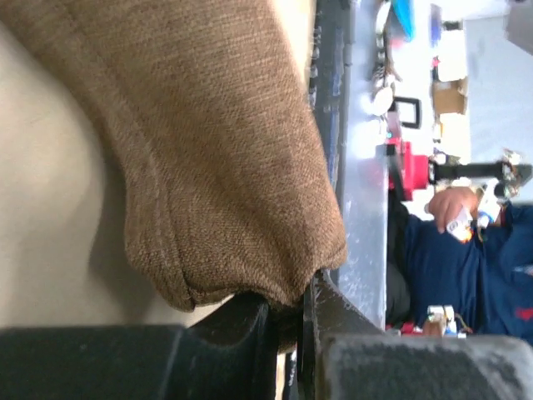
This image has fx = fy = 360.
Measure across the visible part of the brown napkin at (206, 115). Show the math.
True size ≈ 5.5 cm
Endpoints: (120, 164), (295, 67)
Size in pixels = √((295 − 120)² + (164 − 67)²) = 200 px
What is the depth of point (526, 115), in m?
1.918
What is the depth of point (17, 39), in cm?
9.0
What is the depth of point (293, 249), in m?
0.103
